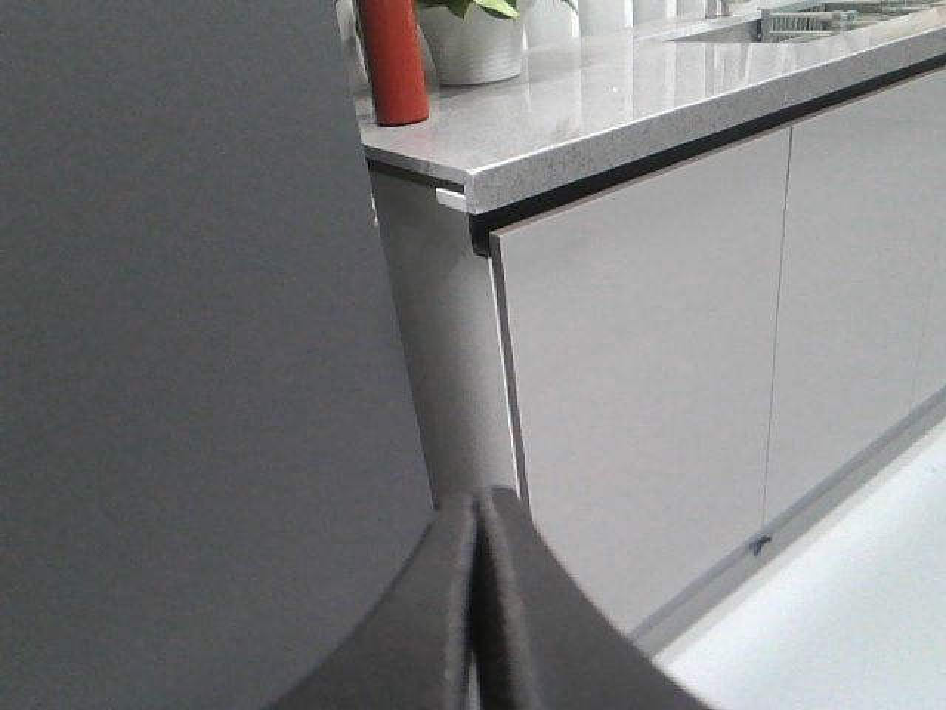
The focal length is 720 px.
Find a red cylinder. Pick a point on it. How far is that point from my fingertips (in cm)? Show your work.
Where the fingertips would meet: at (483, 536), depth ≈ 11.7 cm
Red cylinder: at (389, 28), depth ≈ 91.6 cm
Ahead = object depth − fingertip depth = 91.6 − 11.7 = 79.9 cm
Right of the fingertips ≈ -11.3 cm
Down from the fingertips ≈ -42.3 cm
Total distance = √(ahead² + right² + down²) = √(79.9² + (-11.3)² + (-42.3)²) = 91.1 cm
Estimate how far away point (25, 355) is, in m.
0.51
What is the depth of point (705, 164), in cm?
91.9
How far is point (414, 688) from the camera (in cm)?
6.4
